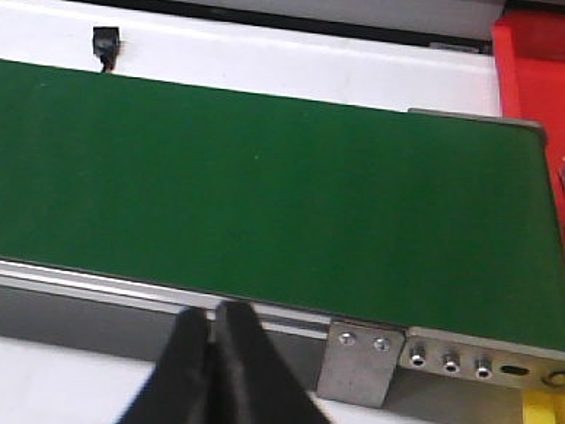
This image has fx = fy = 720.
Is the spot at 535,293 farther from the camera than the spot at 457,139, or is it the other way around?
the spot at 457,139
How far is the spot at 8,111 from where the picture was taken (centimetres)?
about 40.3 cm
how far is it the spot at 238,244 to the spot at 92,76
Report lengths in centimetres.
about 15.5 cm
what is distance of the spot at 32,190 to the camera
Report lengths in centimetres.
about 36.6 cm
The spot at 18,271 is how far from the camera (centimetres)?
about 33.9 cm
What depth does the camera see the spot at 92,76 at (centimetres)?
about 42.7 cm
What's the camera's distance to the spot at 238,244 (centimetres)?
about 35.4 cm
